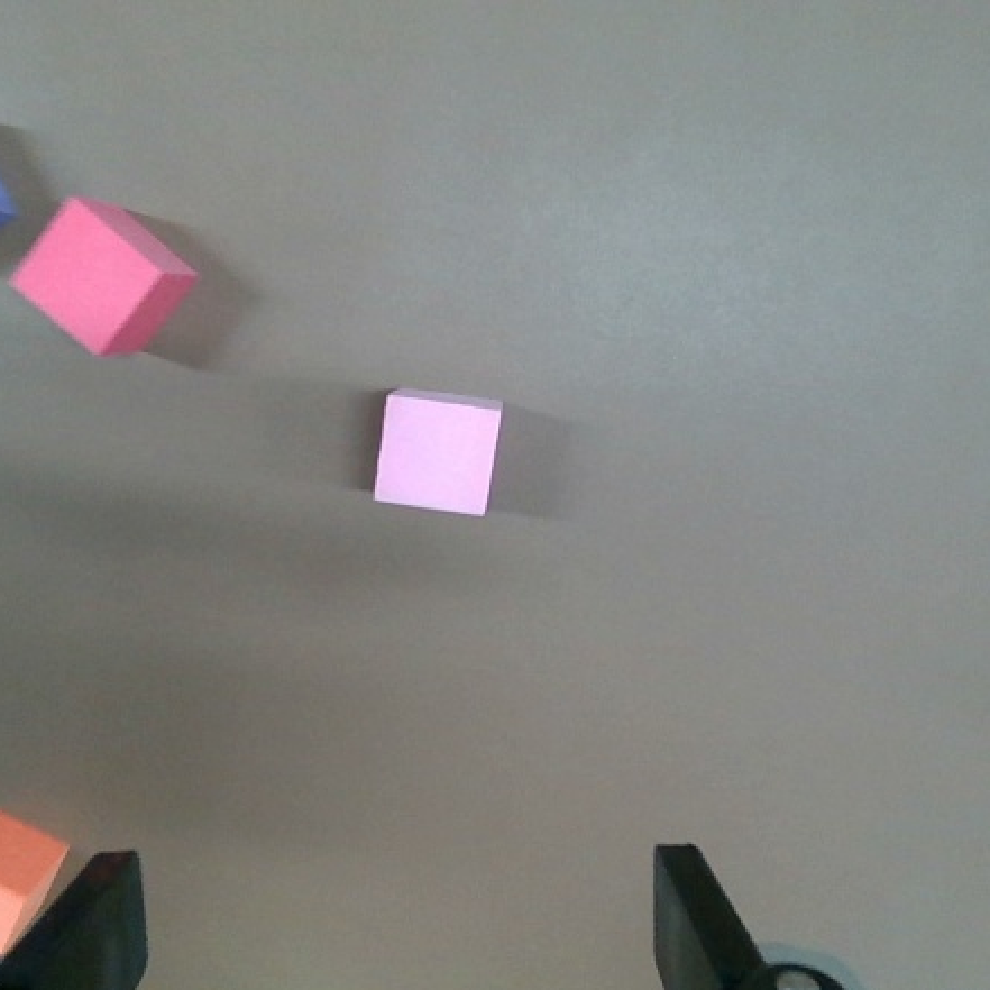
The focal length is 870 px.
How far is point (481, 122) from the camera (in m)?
0.482
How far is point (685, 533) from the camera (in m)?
0.534
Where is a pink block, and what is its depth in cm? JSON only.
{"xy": [97, 270], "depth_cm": 45.4}
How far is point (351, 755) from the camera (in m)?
0.587
